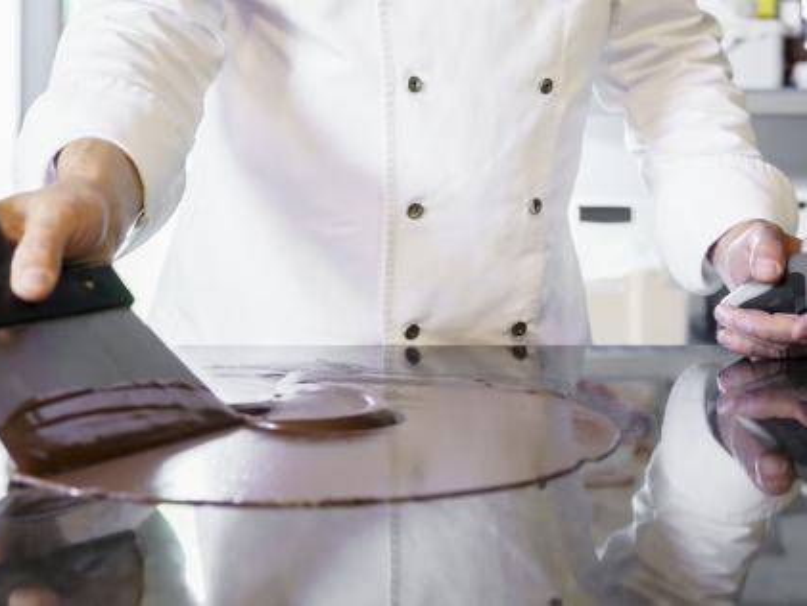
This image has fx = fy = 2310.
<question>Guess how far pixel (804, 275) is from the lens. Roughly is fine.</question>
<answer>1.92 metres</answer>
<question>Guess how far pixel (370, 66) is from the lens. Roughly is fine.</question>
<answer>2.04 metres</answer>
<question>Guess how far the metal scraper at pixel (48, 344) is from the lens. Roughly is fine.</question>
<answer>1.35 metres</answer>
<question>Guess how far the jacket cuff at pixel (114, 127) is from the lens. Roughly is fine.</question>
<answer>1.79 metres</answer>
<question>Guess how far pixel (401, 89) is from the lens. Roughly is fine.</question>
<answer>2.03 metres</answer>
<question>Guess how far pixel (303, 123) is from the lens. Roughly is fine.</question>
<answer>2.08 metres</answer>
